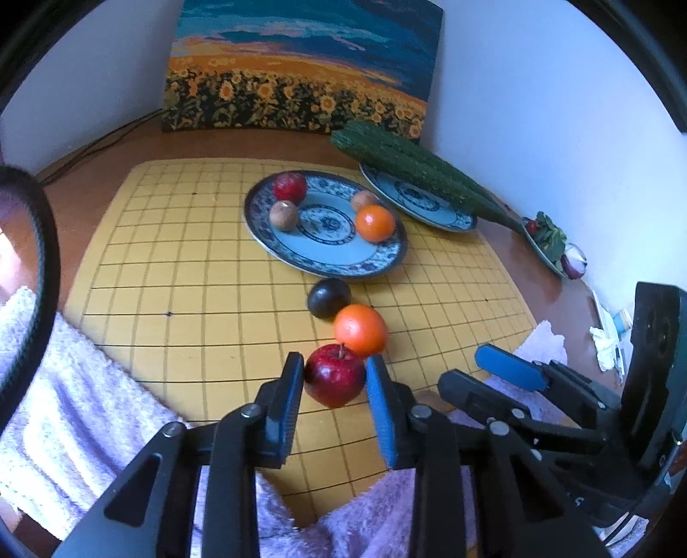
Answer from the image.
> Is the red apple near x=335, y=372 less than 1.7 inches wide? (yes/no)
Yes
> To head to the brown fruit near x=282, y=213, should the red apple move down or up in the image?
Up
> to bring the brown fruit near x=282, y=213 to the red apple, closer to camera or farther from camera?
Closer
